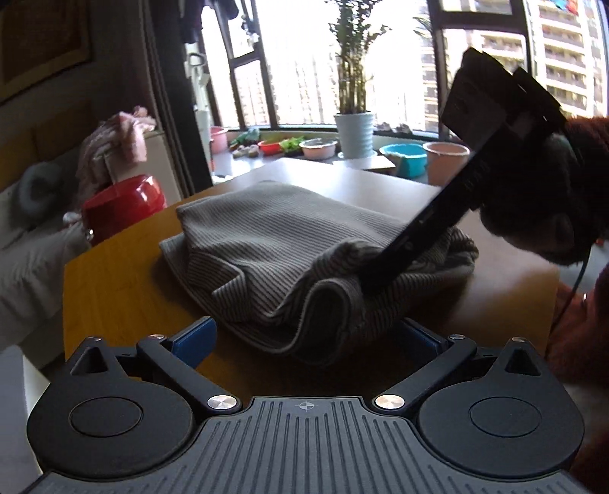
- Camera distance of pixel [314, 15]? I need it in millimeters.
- 1975 mm
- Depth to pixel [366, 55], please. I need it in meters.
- 1.721 m
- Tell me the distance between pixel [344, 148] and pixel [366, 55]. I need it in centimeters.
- 77.0 cm
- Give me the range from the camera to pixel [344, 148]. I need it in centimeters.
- 208.5 cm
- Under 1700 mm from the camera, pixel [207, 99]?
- No
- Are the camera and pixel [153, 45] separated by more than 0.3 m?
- Yes
